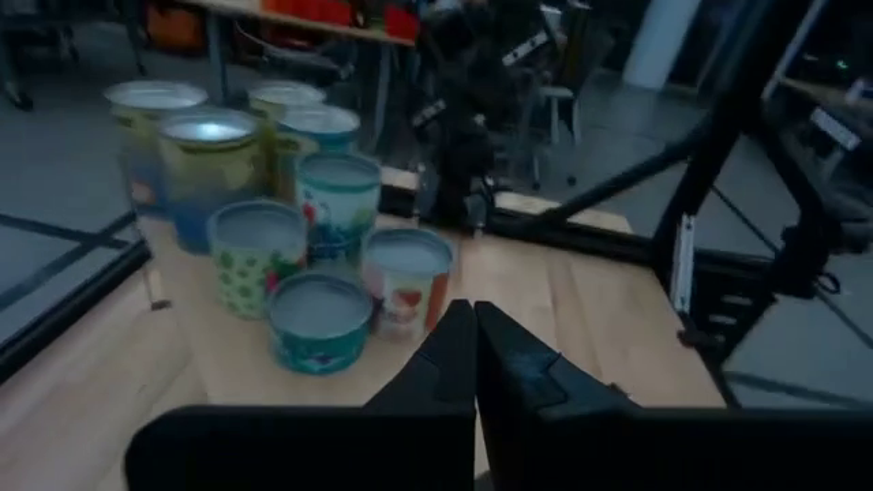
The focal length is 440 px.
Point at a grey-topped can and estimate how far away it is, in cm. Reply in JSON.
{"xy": [255, 227], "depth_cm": 29.9}
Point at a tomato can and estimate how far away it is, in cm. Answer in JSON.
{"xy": [407, 253], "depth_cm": 30.8}
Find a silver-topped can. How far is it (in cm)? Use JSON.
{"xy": [210, 145], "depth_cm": 29.5}
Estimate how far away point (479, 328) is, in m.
0.089
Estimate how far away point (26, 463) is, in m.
0.330
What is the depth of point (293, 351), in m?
0.256
